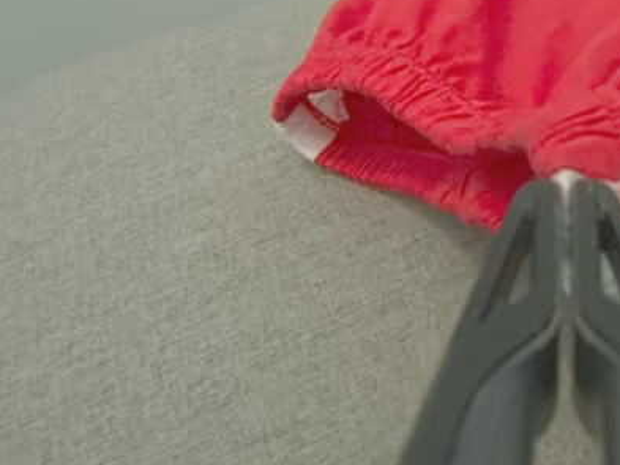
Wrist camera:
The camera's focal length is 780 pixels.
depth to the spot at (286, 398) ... 0.22m
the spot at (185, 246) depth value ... 0.27m
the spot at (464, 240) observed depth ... 0.23m
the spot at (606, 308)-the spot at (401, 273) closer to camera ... The spot at (606, 308)
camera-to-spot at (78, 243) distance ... 0.30m
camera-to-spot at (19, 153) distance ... 0.36m
